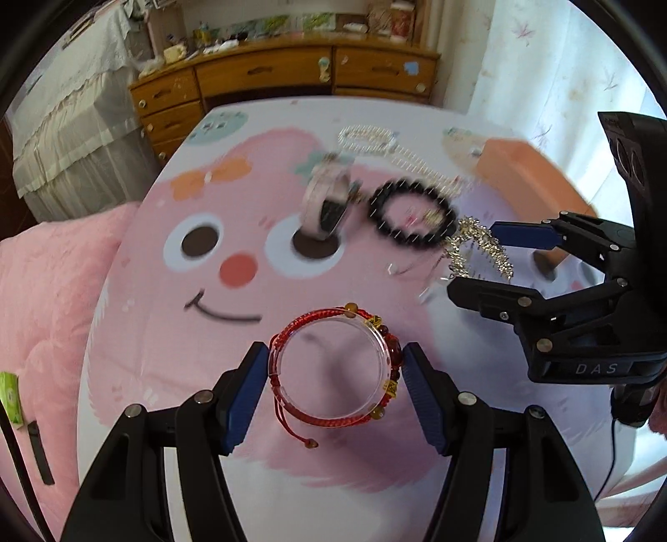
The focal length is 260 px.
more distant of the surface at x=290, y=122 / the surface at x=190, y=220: the surface at x=290, y=122
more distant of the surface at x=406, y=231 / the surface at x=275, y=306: the surface at x=406, y=231
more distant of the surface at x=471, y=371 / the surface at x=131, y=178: the surface at x=131, y=178
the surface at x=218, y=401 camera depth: 7.1 cm
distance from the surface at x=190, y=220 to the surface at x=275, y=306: 14.1 cm
